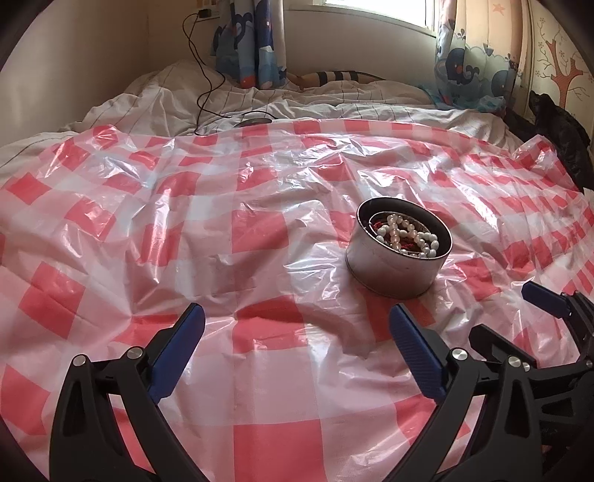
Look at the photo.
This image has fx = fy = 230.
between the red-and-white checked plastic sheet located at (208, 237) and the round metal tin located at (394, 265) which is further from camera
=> The red-and-white checked plastic sheet
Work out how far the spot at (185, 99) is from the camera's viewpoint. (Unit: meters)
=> Roughly 0.523 meters
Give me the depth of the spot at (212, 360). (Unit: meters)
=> Roughly 0.142 meters
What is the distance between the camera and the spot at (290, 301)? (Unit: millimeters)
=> Roughly 179 millimeters
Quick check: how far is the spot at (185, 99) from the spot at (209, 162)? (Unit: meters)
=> Roughly 0.372 meters
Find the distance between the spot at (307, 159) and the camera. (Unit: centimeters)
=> Roughly 34.5 centimeters
